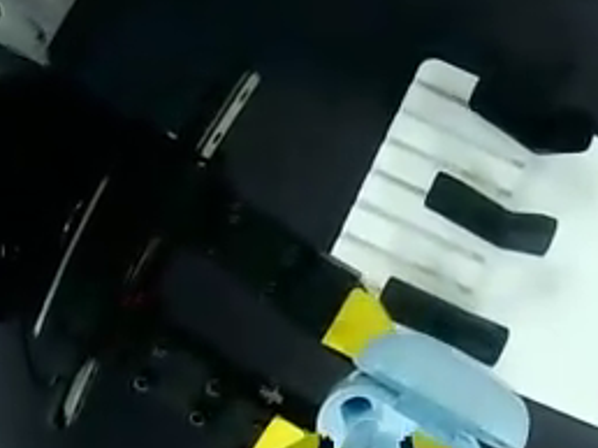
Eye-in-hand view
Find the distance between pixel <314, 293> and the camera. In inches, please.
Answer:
5.2 in from the camera.
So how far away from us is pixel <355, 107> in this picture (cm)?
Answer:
Maybe 28.4 cm.
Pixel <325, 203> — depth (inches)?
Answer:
About 11.0 in from the camera.
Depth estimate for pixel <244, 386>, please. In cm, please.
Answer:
Depth: 13.8 cm.
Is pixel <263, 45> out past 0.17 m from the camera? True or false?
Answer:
true
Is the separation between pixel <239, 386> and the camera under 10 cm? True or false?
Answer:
false
